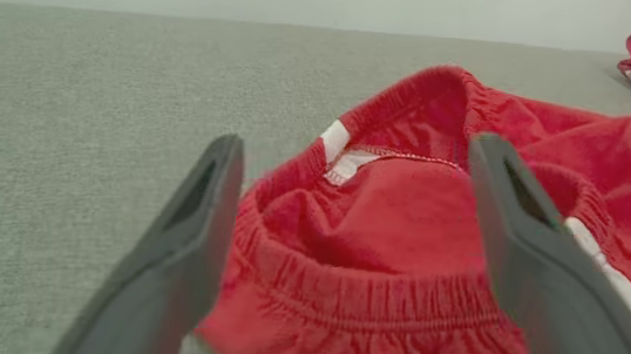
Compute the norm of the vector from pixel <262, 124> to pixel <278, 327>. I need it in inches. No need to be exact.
roughly 5 in
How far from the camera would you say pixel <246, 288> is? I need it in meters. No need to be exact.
Somewhere near 0.19 m.
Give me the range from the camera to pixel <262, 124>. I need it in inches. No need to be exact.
It's roughly 11 in from the lens.
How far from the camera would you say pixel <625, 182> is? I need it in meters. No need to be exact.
The camera is 0.21 m from pixel <625, 182>.
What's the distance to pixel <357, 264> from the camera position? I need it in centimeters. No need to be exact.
About 20 cm.
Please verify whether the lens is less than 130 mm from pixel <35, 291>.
No.
